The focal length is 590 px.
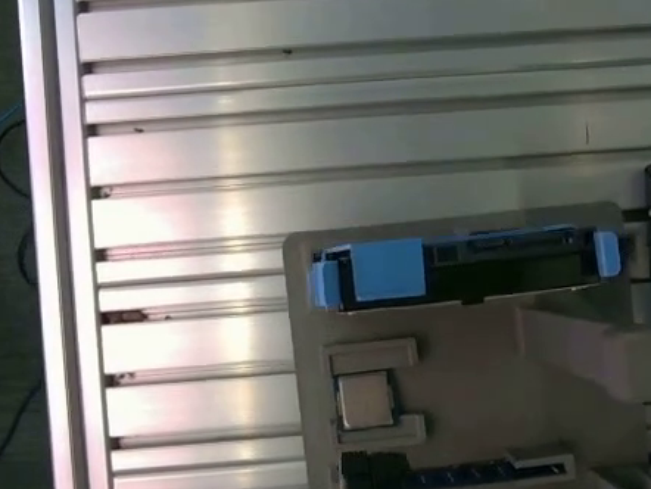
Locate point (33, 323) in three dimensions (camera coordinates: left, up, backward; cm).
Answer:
(59.5, -16.1, -118.9)

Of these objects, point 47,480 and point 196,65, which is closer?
point 196,65

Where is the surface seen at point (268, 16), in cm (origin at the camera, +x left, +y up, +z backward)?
(3.6, 14.7, -37.9)

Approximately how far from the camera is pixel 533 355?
0.355 m

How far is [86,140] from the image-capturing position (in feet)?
1.233

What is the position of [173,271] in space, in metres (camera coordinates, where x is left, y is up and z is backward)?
(0.097, -0.017, -0.373)

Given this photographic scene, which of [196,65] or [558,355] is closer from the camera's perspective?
[558,355]

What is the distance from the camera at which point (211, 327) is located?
0.372 m

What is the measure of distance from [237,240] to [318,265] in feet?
0.559

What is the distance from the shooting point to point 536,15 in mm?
379

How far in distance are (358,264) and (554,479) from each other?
0.219 m

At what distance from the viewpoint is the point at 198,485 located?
369 millimetres

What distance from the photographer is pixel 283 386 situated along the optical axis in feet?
1.215

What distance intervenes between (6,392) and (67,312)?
0.981 m

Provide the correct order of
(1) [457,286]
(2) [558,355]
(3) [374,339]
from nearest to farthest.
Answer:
1. (1) [457,286]
2. (2) [558,355]
3. (3) [374,339]

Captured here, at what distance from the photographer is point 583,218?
369mm

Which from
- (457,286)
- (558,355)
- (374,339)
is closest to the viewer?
(457,286)

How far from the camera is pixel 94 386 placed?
1.209 feet

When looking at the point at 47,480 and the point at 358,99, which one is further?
the point at 47,480

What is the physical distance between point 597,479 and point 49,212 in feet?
1.252

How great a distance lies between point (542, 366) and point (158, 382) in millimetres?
244

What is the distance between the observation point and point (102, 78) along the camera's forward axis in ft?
1.234

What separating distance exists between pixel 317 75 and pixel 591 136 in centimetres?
18.2
